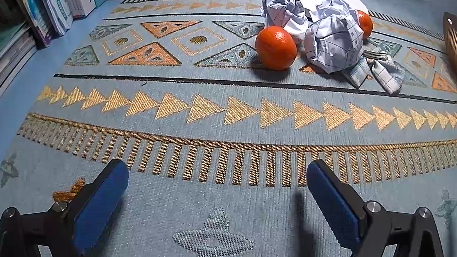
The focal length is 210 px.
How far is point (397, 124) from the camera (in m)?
0.14
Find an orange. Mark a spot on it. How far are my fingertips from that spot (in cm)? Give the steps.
Where the fingertips would meet: pixel (215, 155), depth ≈ 13.1 cm
Orange: pixel (275, 46), depth ≈ 16.9 cm
Ahead = object depth - fingertip depth = 16.9 - 13.1 = 3.8 cm
Right of the fingertips ≈ 4.9 cm
Down from the fingertips ≈ -7.8 cm
Straight-line distance = √(ahead² + right² + down²) = √(3.8² + 4.9² + (-7.8)²) = 10.0 cm
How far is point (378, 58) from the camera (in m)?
0.18
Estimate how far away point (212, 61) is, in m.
0.20
